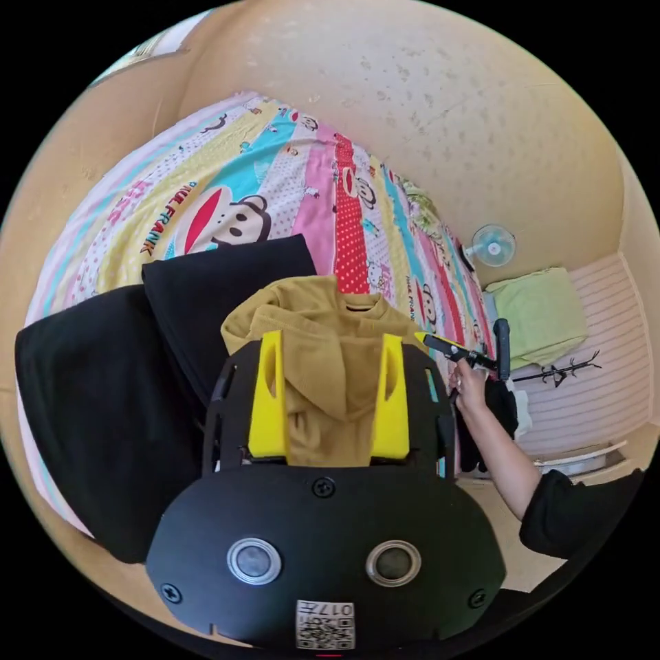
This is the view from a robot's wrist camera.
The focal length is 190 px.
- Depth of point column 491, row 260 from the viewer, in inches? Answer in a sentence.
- Point column 491, row 260 sits 42 inches from the camera.
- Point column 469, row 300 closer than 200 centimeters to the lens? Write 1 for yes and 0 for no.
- 1
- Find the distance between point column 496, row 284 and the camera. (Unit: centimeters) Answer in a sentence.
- Measured from the camera, point column 496, row 284 is 165 centimeters away.
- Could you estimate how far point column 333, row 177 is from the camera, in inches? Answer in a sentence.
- In camera coordinates, point column 333, row 177 has a depth of 19 inches.
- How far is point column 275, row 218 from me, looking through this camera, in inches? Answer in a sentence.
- From the lens, point column 275, row 218 is about 13 inches away.
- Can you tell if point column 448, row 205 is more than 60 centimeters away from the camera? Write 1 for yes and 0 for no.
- 1
